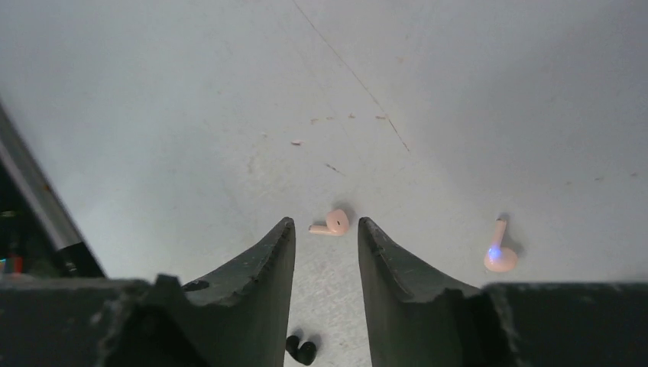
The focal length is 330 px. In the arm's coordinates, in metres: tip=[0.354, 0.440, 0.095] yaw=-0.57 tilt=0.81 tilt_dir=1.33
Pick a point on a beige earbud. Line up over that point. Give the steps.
Beige earbud: pixel (336, 228)
Going straight down, the gripper lands at: (364, 194)
Offset right in the image ≈ -0.018 m
Offset up in the image ≈ -0.025 m
Image right, in the arm's axes = (cos(yaw), sin(yaw)) = (cos(-0.57), sin(-0.57)) = (0.842, -0.540)
Image up, in the arm's axes = (-sin(yaw), cos(yaw)) = (0.540, 0.842)
Move = offset right × image right + offset up × image up = -0.018 × (0.842, -0.540) + (-0.025) × (0.540, 0.842) = (-0.029, -0.011) m
Goal = tip + move = (0.354, 0.440) + (-0.029, -0.011) = (0.325, 0.429) m
Length of the move = √((-0.029)² + (-0.011)²) = 0.031 m
Already lined up (within 0.02 m)? 0.031 ≥ 0.02, so no
